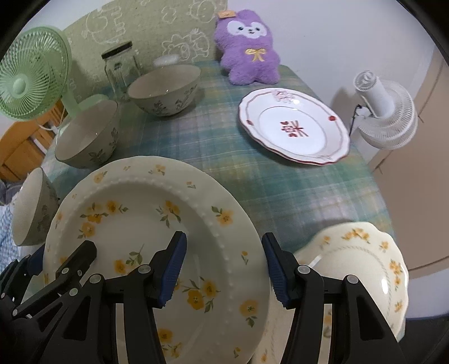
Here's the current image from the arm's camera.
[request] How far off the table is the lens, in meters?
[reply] about 0.18 m
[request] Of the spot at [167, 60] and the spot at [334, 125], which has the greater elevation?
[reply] the spot at [167, 60]
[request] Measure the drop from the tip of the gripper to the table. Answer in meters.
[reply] about 0.05 m
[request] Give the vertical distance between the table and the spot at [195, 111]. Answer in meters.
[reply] about 0.00 m
